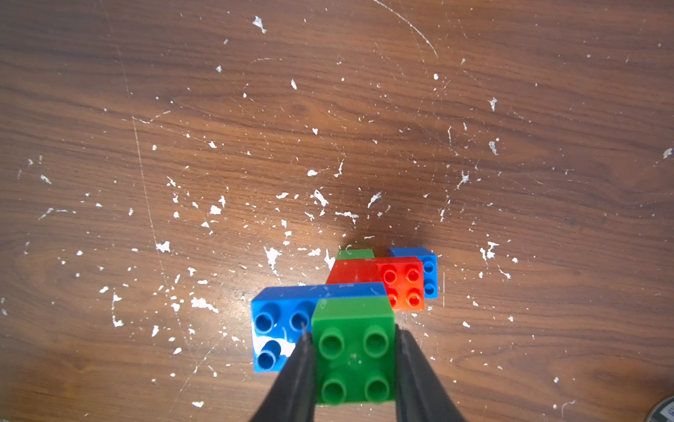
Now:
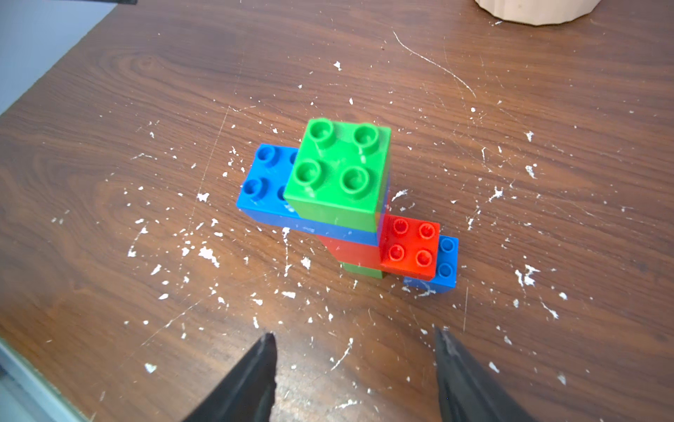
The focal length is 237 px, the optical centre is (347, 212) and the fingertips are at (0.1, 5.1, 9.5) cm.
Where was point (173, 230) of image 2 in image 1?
[150, 290]
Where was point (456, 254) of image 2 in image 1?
[436, 268]
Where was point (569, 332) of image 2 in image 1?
[518, 285]
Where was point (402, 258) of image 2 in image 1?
[397, 302]
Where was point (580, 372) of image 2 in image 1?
[523, 311]
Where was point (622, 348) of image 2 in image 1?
[550, 286]
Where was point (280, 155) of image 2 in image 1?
[280, 320]
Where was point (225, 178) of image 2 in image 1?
[179, 219]
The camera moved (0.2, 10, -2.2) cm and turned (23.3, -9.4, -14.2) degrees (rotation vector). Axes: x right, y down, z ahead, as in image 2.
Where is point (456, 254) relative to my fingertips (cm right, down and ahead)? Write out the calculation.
In image 1: (436, 268)
Lens distortion: small
Without the rotation = (436, 268) rotated by (-23.3, 9.4, 14.2) degrees = (476, 435)
Parallax in y = 435 − 254 = 181 px
Pixels from centre = 435 − 212 = 223 px
Depth = (focal length × move down − pixels from centre × move ahead) ÷ parallax = (237 × 10 − 223 × (-2.2)) ÷ 181 = (2370 − (-490.6)) ÷ 181 = 2860.6 ÷ 181 = 15.8 cm
Right of the camera ≈ 7.2 cm
Down from the camera ≈ 2.6 cm
Offset = (right, down, depth) − fingertips = (7.2, 2.6, 15.8) − (0.1, 5.1, 9.5) = (7.1, -2.5, 6.3) cm
Between the fingers? no
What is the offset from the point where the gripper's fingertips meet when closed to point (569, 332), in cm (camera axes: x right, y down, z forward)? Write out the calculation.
In image 1: (518, 285)
Lens distortion: small
Without the rotation = (518, 285) rotated by (-23.3, 9.4, 14.2) degrees = (611, 518)
Parallax in y = 518 − 332 = 186 px
Pixels from centre = 518 − 212 = 306 px
Depth = (focal length × move down − pixels from centre × move ahead) ÷ parallax = (237 × 10 − 306 × (-2.2)) ÷ 186 = (2370 − (-673.2)) ÷ 186 = 3043.2 ÷ 186 = 16.4 cm
Right of the camera ≈ 15.4 cm
Down from the camera ≈ 7.7 cm
Offset = (right, down, depth) − fingertips = (15.4, 7.7, 16.4) − (0.1, 5.1, 9.5) = (15.3, 2.6, 6.9) cm
Between the fingers? no
